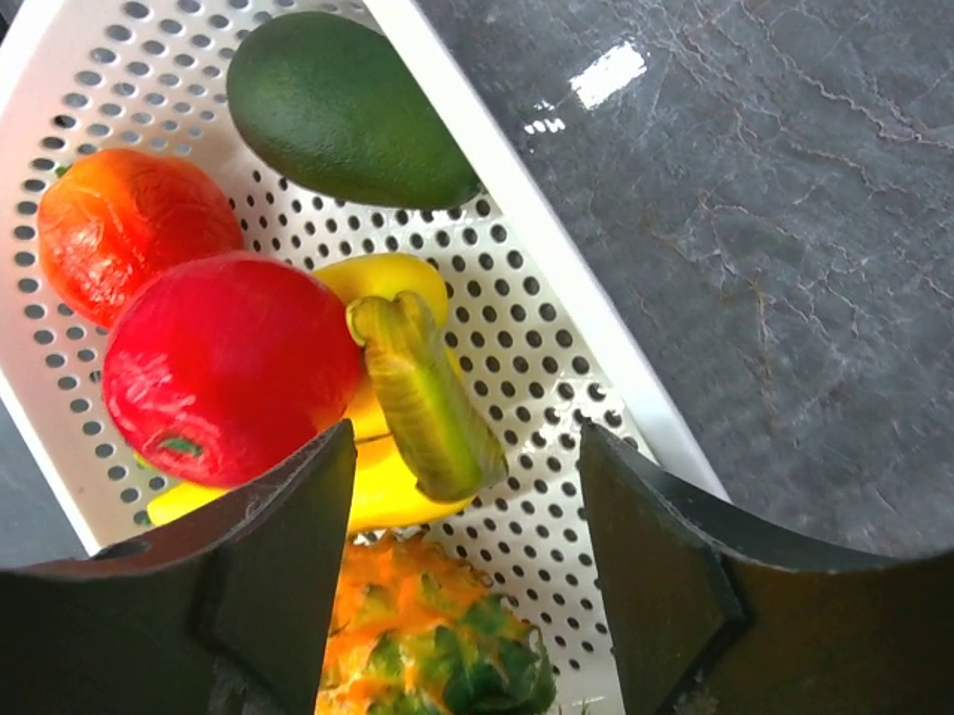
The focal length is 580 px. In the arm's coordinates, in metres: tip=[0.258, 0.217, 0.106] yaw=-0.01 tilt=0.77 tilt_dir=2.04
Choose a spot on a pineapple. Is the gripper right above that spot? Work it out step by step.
Pineapple: at (422, 641)
Going straight down, the gripper lands at: (466, 439)
Gap right in the image ≈ -0.021 m
Gap up in the image ≈ -0.075 m
Image right, in the arm's axes = (cos(yaw), sin(yaw)) = (cos(-0.01), sin(-0.01)) = (1.000, -0.010)
Image up, in the arm's axes = (-sin(yaw), cos(yaw)) = (0.010, 1.000)
Move = gap right * image right + gap up * image up = -0.021 * (1.000, -0.010) + (-0.075) * (0.010, 1.000) = (-0.022, -0.075) m
Goal = tip + move = (0.258, 0.217) + (-0.022, -0.075) = (0.236, 0.142) m
Distance to move = sqrt((-0.022)^2 + (-0.075)^2) = 0.078 m
Lined up (within 0.02 m)? 0.078 >= 0.02, so no
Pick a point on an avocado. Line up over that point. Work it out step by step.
Avocado: at (330, 107)
Going straight down, the gripper lands at: (466, 439)
Gap right in the image ≈ -0.063 m
Gap up in the image ≈ 0.091 m
Image right, in the arm's axes = (cos(yaw), sin(yaw)) = (cos(-0.01), sin(-0.01)) = (1.000, -0.010)
Image up, in the arm's axes = (-sin(yaw), cos(yaw)) = (0.010, 1.000)
Move = gap right * image right + gap up * image up = -0.063 * (1.000, -0.010) + 0.091 * (0.010, 1.000) = (-0.062, 0.092) m
Goal = tip + move = (0.258, 0.217) + (-0.062, 0.092) = (0.196, 0.309) m
Distance to move = sqrt((-0.062)^2 + 0.092^2) = 0.111 m
Lined up before the move (within 0.02 m)? 0.111 >= 0.02, so no
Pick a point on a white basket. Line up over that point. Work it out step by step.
White basket: at (117, 73)
Going straight down, the gripper lands at: (466, 439)
Gap right in the image ≈ -0.152 m
Gap up in the image ≈ 0.109 m
Image right, in the arm's axes = (cos(yaw), sin(yaw)) = (cos(-0.01), sin(-0.01)) = (1.000, -0.010)
Image up, in the arm's axes = (-sin(yaw), cos(yaw)) = (0.010, 1.000)
Move = gap right * image right + gap up * image up = -0.152 * (1.000, -0.010) + 0.109 * (0.010, 1.000) = (-0.151, 0.111) m
Goal = tip + move = (0.258, 0.217) + (-0.151, 0.111) = (0.107, 0.328) m
Distance to move = sqrt((-0.151)^2 + 0.111^2) = 0.187 m
Lined up before the move (within 0.02 m)? 0.187 >= 0.02, so no
